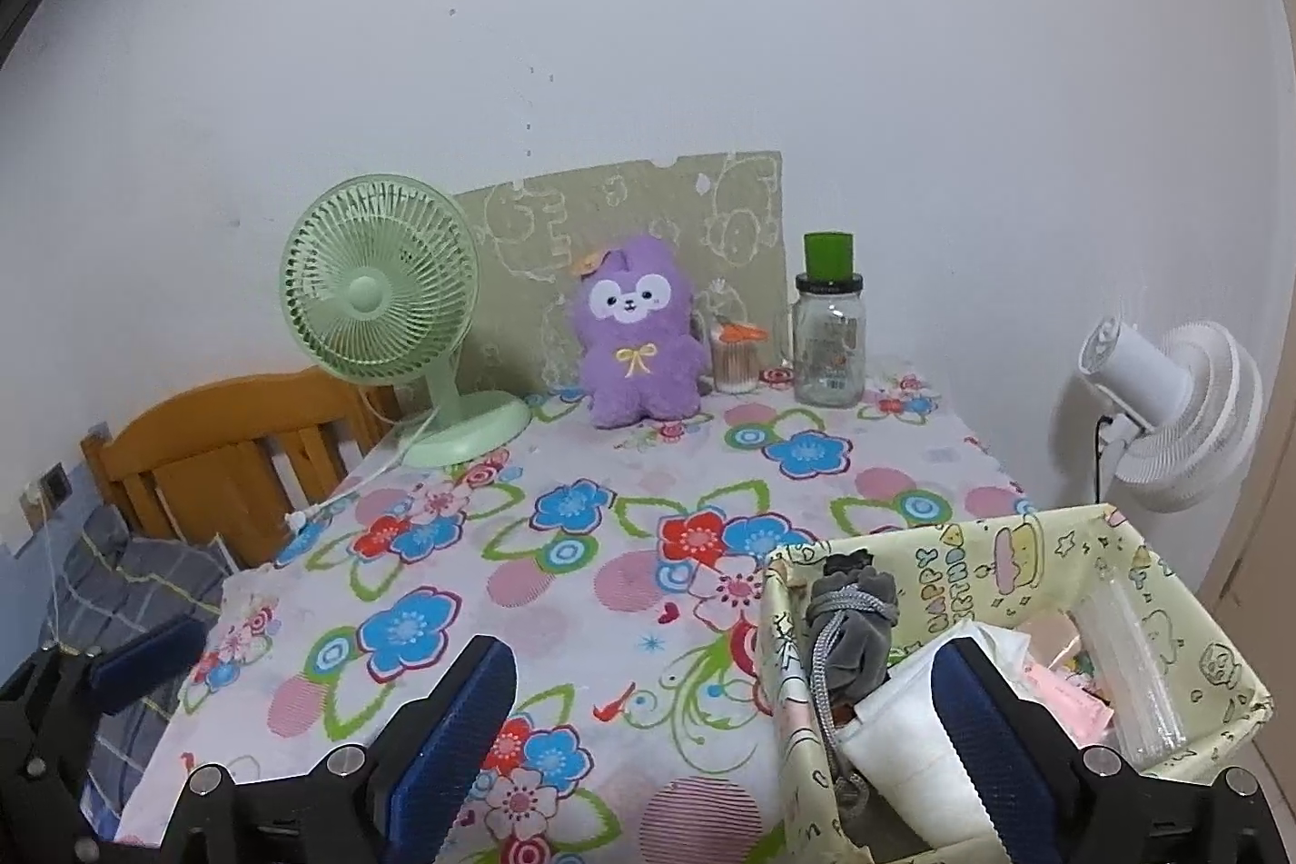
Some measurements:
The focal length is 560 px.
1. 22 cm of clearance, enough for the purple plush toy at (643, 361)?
Yes.
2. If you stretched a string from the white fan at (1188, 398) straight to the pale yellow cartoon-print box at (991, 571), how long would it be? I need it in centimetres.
58.2 cm.
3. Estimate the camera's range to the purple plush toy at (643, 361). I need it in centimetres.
57.5 cm.
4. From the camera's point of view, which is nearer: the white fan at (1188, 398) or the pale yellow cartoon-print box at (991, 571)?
The pale yellow cartoon-print box.
